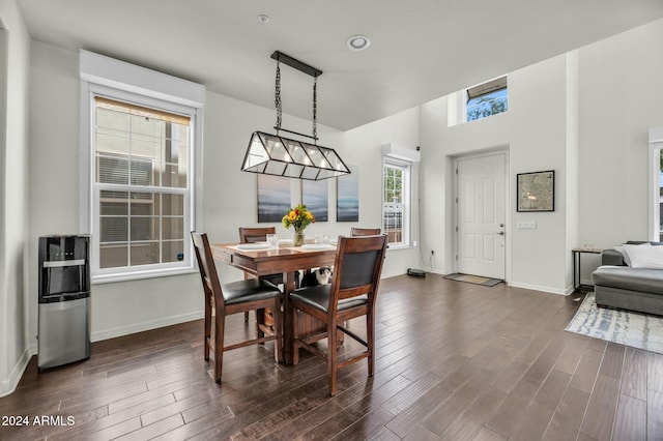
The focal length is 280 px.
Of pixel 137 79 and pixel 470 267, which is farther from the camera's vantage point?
pixel 470 267

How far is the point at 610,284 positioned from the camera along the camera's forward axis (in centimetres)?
351

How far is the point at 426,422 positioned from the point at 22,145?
3.44 metres

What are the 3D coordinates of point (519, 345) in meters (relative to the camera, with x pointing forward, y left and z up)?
(2.58, -1.71, -1.13)

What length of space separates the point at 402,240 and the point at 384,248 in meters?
4.01

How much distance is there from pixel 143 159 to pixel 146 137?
252 millimetres

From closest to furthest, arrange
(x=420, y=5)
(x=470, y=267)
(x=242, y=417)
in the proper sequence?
(x=242, y=417) < (x=420, y=5) < (x=470, y=267)

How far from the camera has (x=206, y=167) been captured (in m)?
3.35

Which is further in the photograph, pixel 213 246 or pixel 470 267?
pixel 470 267

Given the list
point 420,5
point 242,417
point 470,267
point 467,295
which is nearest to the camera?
point 242,417

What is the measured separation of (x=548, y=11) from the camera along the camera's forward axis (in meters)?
2.05

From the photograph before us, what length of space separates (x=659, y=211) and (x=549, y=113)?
2057 mm

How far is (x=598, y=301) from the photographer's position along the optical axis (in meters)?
3.62

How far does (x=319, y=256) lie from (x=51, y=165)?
2.51 meters

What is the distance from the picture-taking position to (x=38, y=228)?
246cm

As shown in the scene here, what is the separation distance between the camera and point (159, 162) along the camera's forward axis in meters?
3.14

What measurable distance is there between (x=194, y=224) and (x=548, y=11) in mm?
3708

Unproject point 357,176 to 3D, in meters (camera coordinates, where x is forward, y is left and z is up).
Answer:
(5.01, -0.47, 0.78)

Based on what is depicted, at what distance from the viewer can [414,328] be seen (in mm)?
2982

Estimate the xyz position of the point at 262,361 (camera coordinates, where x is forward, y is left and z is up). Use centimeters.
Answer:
(231, 56, -115)

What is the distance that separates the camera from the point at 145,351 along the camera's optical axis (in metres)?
2.47

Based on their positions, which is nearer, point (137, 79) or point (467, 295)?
point (137, 79)

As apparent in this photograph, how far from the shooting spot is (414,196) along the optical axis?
6.03 meters
